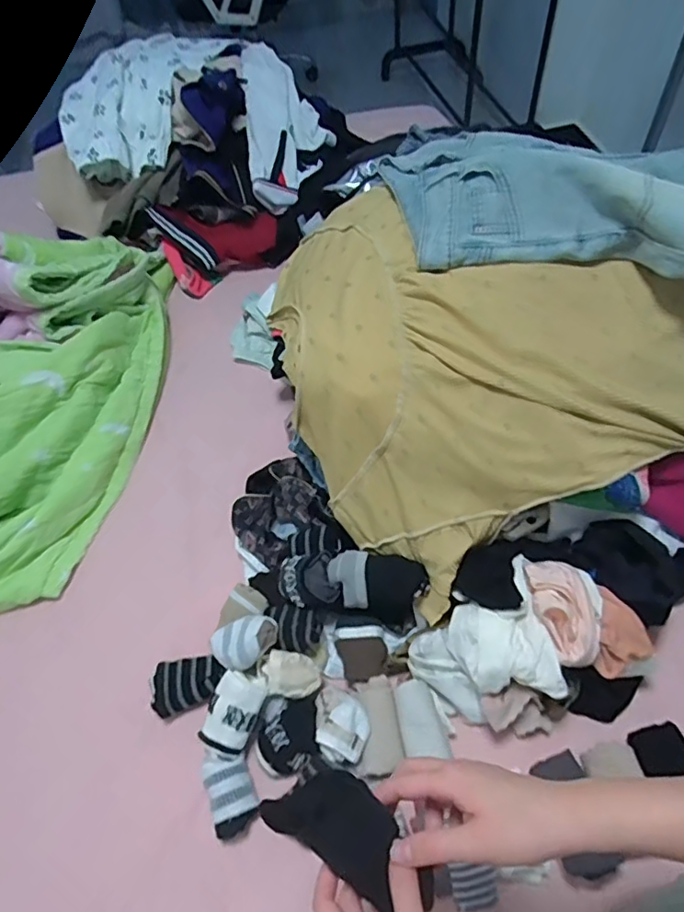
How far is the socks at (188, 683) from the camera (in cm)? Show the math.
Endpoints: (152, 678), (221, 678)
Physical span ~ 8.9 cm
Span in the image = 221 - 152 = 69 px
Focal length ~ 570 px
Depth = focal length * physical span / span in the image = 570 * 8.9 / 69 = 73.5 cm
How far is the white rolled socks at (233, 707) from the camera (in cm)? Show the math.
Endpoints: (248, 676), (218, 751)
Physical span ~ 9.6 cm
Span in the image = sqrt((248 - 218)**2 + (751 - 676)**2) = 81 px
Depth = focal length * physical span / span in the image = 570 * 9.6 / 81 = 67.6 cm
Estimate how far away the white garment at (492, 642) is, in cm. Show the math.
Endpoints: (444, 703), (594, 583)
Physical span ~ 22.8 cm
Span in the image = sqrt((594 - 444)**2 + (703 - 583)**2) = 192 px
Depth = focal length * physical span / span in the image = 570 * 22.8 / 192 = 67.7 cm
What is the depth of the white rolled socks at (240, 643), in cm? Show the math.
Endpoints: (210, 640), (276, 640)
Physical span ~ 8.0 cm
Span in the image = 276 - 210 = 66 px
Depth = focal length * physical span / span in the image = 570 * 8.0 / 66 = 69.1 cm
